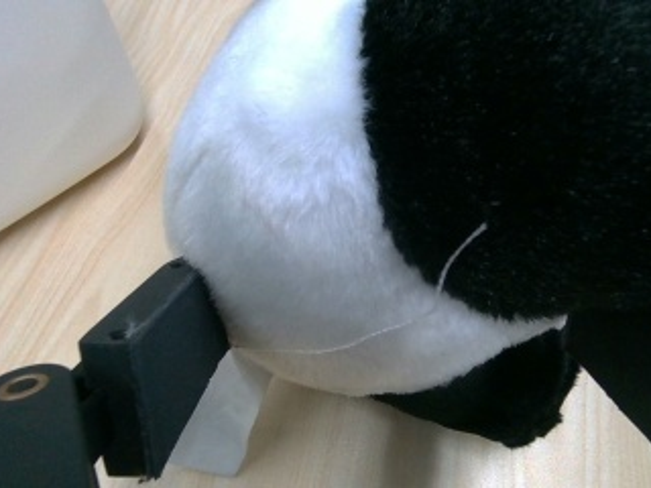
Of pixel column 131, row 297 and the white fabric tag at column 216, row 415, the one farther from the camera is the white fabric tag at column 216, row 415.
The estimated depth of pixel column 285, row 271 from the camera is 75 millimeters.
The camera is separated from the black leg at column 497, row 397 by 136 millimeters.
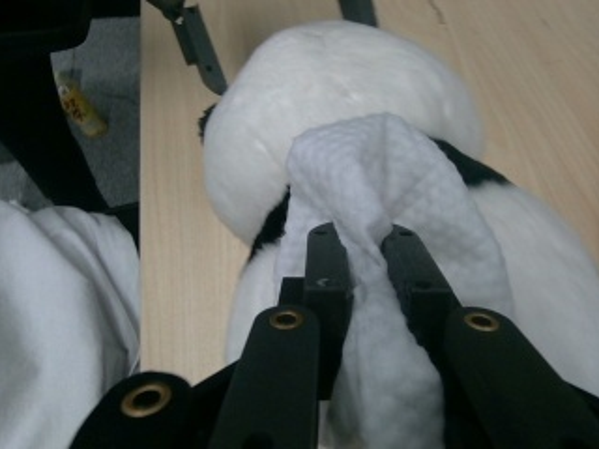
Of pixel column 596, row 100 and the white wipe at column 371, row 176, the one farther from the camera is pixel column 596, row 100.
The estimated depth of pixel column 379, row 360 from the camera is 72 millimeters.
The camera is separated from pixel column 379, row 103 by 161 millimeters.
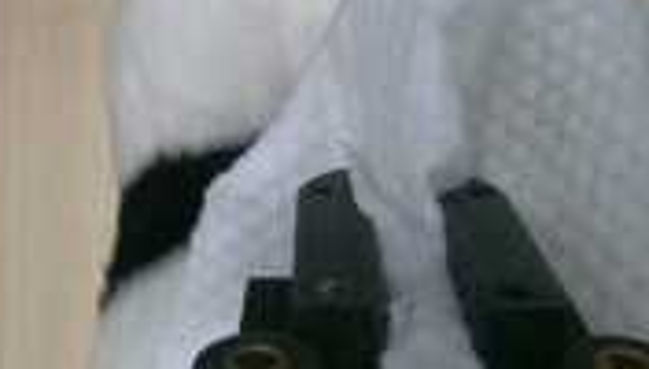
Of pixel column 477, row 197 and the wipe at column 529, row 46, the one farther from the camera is the wipe at column 529, row 46.
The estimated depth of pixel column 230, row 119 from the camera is 162 millimeters.
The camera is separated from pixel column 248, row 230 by 126 millimeters.
